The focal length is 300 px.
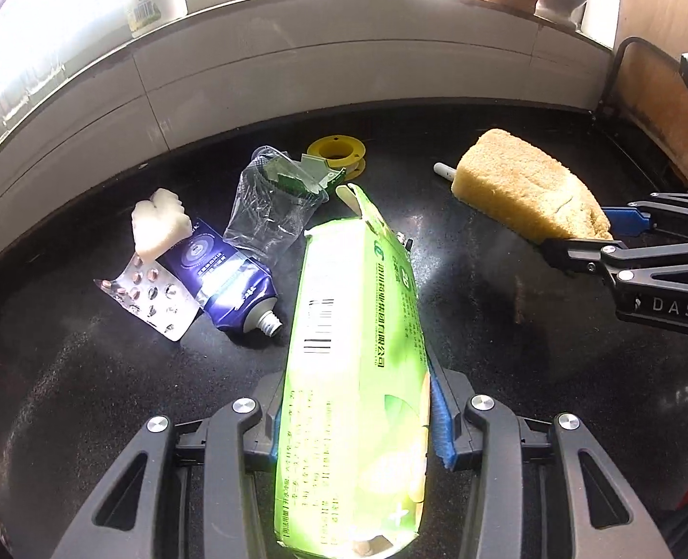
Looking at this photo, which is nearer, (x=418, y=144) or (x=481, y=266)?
(x=481, y=266)

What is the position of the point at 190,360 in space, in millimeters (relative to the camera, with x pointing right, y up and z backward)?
(-109, -57, -184)

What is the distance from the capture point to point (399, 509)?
0.210 feet

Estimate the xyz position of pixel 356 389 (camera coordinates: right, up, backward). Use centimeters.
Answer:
(0.3, -2.8, -7.1)

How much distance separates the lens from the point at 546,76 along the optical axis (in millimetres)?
266

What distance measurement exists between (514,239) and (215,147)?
29.8cm

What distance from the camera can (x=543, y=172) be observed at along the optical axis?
140mm

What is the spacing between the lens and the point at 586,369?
0.161m

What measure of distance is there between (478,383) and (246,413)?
14.9cm

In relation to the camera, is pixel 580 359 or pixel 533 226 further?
pixel 580 359

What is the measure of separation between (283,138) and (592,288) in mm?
333

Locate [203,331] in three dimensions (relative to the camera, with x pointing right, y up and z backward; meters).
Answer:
(-0.102, -0.037, -0.196)

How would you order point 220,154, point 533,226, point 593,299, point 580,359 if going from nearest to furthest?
point 533,226 < point 580,359 < point 593,299 < point 220,154

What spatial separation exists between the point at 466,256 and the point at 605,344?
14.6cm

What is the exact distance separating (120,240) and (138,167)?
0.266 feet

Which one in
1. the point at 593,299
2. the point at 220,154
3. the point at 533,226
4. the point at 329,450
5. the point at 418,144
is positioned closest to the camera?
the point at 329,450

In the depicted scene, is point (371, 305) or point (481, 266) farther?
point (481, 266)

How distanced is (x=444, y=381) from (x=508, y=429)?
0.031m

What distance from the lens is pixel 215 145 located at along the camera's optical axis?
26.0 centimetres

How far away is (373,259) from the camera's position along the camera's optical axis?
0.091 m

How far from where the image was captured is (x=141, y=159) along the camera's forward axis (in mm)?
251

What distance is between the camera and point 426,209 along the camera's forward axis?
246mm

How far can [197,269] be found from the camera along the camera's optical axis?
0.675ft
